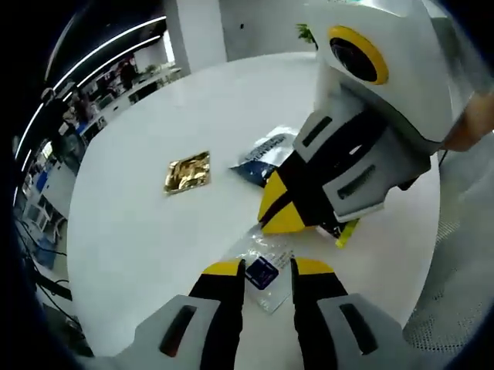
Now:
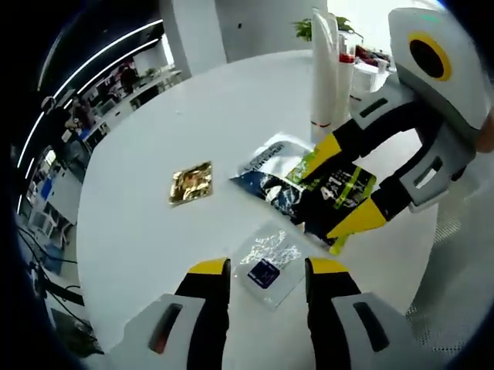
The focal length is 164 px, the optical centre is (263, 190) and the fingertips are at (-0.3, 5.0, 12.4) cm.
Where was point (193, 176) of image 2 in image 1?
[190, 165]
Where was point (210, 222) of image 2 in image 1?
[207, 212]
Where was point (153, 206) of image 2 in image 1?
[147, 195]
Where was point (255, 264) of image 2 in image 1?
[251, 263]
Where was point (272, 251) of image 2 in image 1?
[270, 248]
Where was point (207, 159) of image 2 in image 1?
[205, 149]
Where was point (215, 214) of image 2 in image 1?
[213, 204]
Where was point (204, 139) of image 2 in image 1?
[203, 130]
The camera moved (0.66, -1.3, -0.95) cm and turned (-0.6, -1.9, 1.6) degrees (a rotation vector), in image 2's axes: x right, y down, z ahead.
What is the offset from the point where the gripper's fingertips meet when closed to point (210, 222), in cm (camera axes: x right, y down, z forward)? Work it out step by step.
In image 1: (207, 212)
Lens distortion: small
With the camera's turn undone = (207, 212) rotated by (0.6, 1.9, -1.6) degrees = (214, 211)
Shift in y = 211 - 222 = -11 px
Pixels from centre = 211 - 190 = 21 px
Depth = (focal length * move down - pixels from centre * move ahead) / shift = (164 * (-1.3) - 21 * (-0.95)) / (-11) = (-213.2 - (-19.95)) / (-11) = -193.25 / (-11) = 17.6 cm
Right of the camera: about -6.0 cm
Down from the camera: about 3.6 cm
Offset = (right, down, depth) - fingertips = (-6.0, 3.6, 17.6) - (-0.3, 5.0, 12.4) = (-5.7, -1.4, 5.2) cm
Between the fingers? no
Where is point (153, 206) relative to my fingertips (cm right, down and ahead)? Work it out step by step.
In image 1: (147, 195)
Lens distortion: large, but it has little effect on this depth
With the camera's turn undone = (147, 195) rotated by (0.6, 1.9, -1.6) degrees = (155, 196)
Shift in y = 196 - 206 = -10 px
Pixels from centre = 196 - 190 = 6 px
Depth = (focal length * move down - pixels from centre * move ahead) / shift = (164 * (-1.3) - 6 * (-0.95)) / (-10) = (-213.2 - (-5.7)) / (-10) = -207.5 / (-10) = 20.8 cm
Right of the camera: about -16.8 cm
Down from the camera: about 2.4 cm
Offset = (right, down, depth) - fingertips = (-16.8, 2.4, 20.8) - (-0.3, 5.0, 12.4) = (-16.5, -2.6, 8.4) cm
Between the fingers? no
